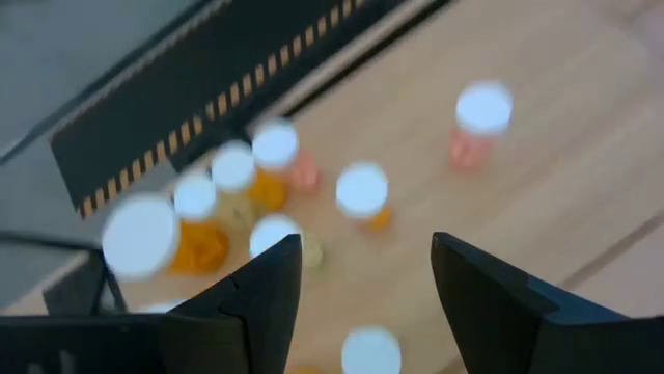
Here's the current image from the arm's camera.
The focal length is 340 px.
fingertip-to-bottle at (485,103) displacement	Right 6.5 cm, up 3.9 cm and forward 7.8 cm
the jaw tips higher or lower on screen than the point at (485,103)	Lower
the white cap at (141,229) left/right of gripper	Left
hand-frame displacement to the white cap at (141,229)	Left 11.6 cm, down 2.7 cm and forward 6.7 cm
